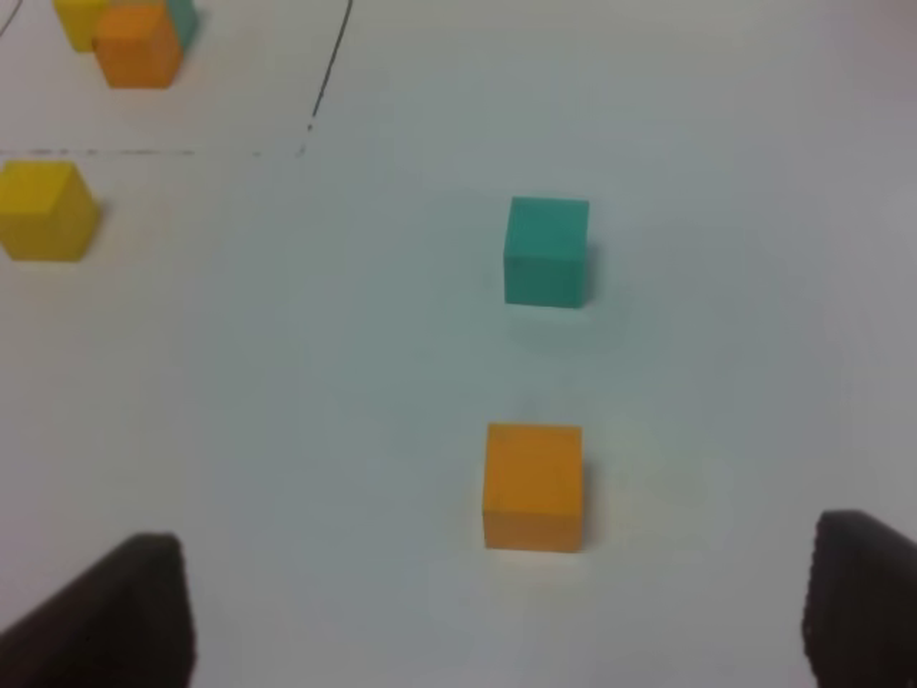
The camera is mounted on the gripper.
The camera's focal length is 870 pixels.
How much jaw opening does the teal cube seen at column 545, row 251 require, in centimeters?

4.1 cm

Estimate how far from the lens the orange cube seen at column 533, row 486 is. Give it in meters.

0.354 m

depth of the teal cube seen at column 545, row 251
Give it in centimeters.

43.0 cm

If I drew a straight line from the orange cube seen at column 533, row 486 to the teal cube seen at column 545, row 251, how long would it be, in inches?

5.1 in

